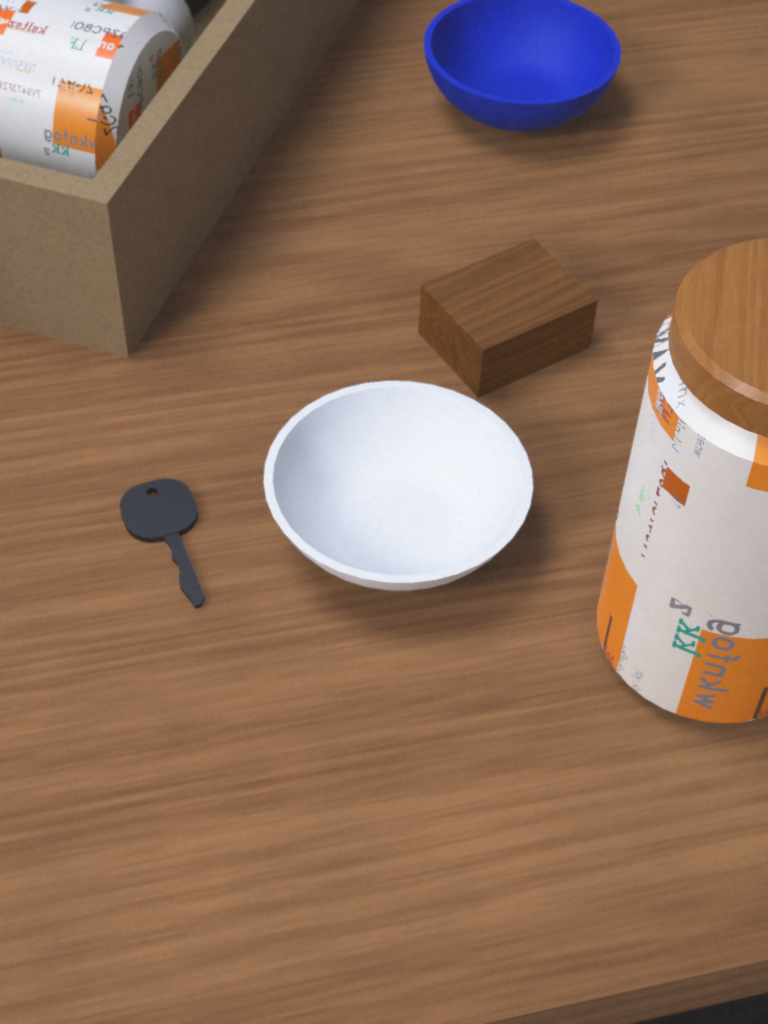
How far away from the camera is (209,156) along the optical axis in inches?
24.79

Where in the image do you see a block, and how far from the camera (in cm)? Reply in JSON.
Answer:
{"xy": [506, 317], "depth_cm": 58.7}

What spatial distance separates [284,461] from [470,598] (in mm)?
80

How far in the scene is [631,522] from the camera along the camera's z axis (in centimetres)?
46.4

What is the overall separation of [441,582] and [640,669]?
2.74 inches

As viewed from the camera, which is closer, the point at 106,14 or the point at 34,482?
the point at 34,482

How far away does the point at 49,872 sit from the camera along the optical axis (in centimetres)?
46.2

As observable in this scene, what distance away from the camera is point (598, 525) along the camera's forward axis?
21.83 inches

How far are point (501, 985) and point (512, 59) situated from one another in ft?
1.478

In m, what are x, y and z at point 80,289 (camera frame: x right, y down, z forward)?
(-0.114, -0.083, 0.583)

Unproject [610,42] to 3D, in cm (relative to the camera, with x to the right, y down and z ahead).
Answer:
(10.2, -21.1, 70.0)

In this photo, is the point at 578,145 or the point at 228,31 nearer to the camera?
the point at 228,31

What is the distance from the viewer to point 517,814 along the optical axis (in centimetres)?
47.9

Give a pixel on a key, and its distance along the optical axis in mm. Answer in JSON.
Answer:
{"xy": [164, 524], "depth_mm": 546}

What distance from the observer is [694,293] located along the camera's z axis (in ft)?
1.369

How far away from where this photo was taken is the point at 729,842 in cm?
47.4

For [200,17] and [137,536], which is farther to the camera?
[200,17]

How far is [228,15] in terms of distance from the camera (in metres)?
0.624

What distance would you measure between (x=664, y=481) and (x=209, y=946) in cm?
18.6
